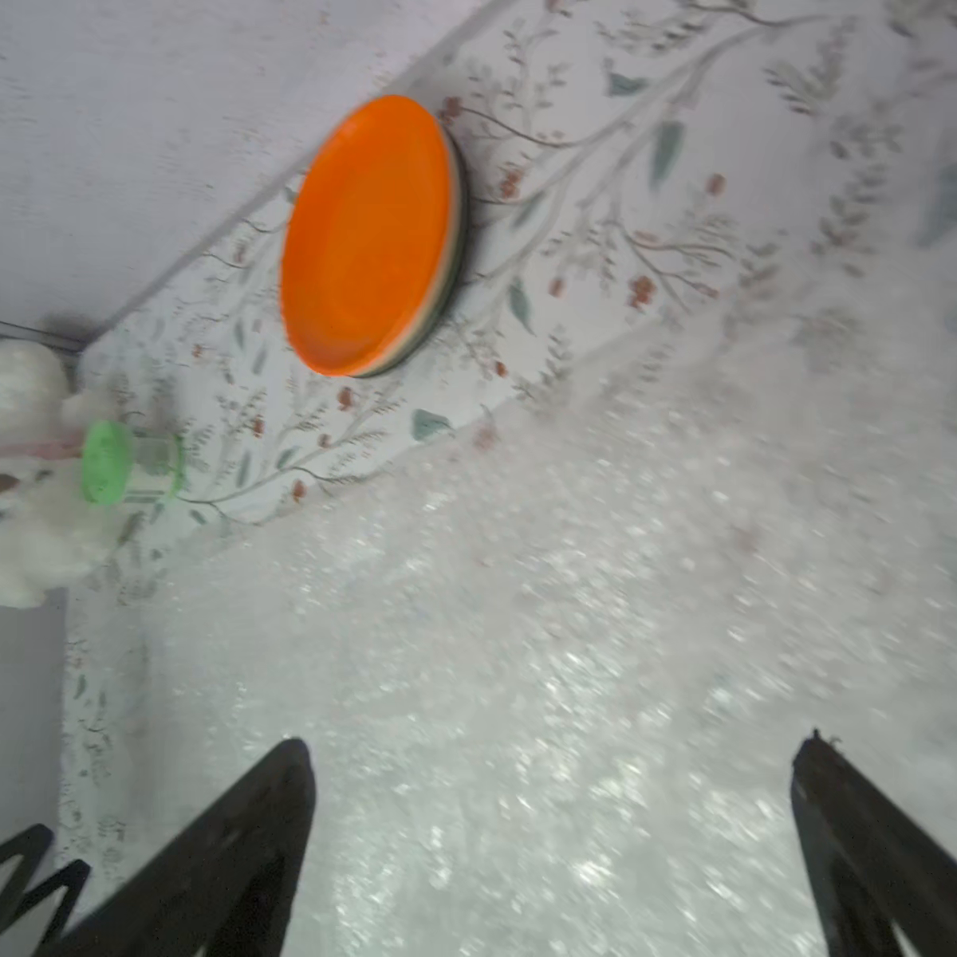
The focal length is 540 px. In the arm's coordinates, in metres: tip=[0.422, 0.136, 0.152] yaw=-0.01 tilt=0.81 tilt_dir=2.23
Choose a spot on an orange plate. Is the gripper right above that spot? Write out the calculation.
Orange plate: at (372, 237)
Where the gripper would land: (749, 657)
Error right in the image ≈ -0.215 m
Error up in the image ≈ 0.219 m
Image right, in the arm's axes = (cos(yaw), sin(yaw)) = (cos(-0.01), sin(-0.01)) = (1.000, -0.010)
Image up, in the arm's axes = (-sin(yaw), cos(yaw)) = (0.010, 1.000)
Move = error right * image right + error up * image up = -0.215 * (1.000, -0.010) + 0.219 * (0.010, 1.000) = (-0.213, 0.221) m
Goal = tip + move = (0.422, 0.136) + (-0.213, 0.221) = (0.209, 0.357) m
Distance to move = sqrt((-0.213)^2 + 0.221^2) = 0.307 m
Lined up (within 0.02 m)? 0.307 >= 0.02, so no
